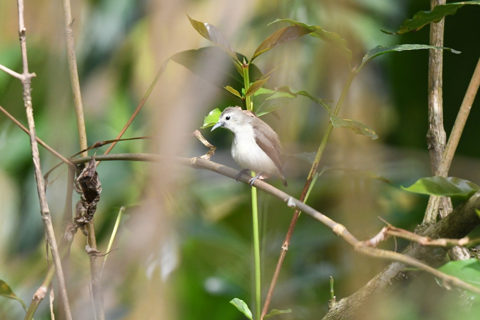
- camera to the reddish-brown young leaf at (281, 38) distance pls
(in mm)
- 555mm, roughly.
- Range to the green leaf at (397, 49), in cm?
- Around 55.0cm.
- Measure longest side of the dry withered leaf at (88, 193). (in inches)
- I make the dry withered leaf at (88, 193) about 2.4in.
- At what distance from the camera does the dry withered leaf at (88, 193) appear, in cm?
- Roughly 58.1cm from the viewpoint.
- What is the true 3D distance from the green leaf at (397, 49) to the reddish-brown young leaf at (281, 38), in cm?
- Close to 9.7cm.
